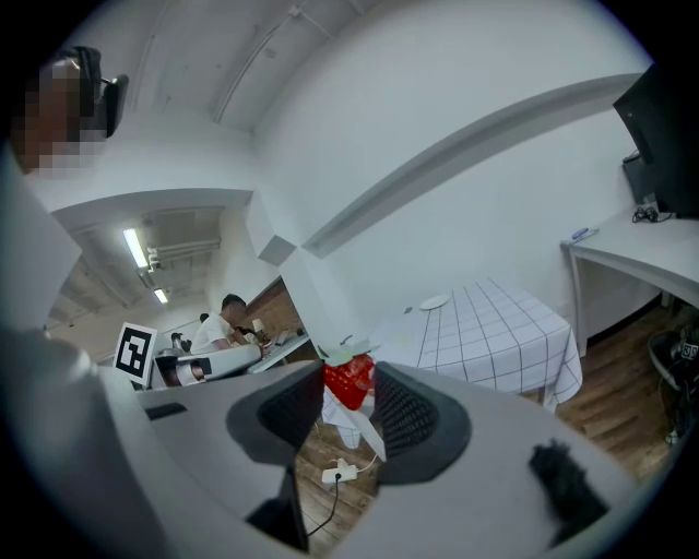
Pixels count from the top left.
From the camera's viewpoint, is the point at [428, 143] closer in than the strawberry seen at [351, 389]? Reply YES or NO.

NO.

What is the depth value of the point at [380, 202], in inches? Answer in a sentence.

The camera sees the point at [380, 202] at a depth of 39.3 inches.

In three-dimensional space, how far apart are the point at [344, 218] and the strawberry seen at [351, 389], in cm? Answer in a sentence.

The distance of the point at [344, 218] from the strawberry seen at [351, 389] is about 117.6 centimeters.

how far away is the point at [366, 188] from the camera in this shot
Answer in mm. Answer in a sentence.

The depth of the point at [366, 188] is 872 millimeters.

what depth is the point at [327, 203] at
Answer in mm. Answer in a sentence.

The camera is separated from the point at [327, 203] by 1047 millimeters.

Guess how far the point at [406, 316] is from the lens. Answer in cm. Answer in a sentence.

The point at [406, 316] sits 80.0 centimeters from the camera.

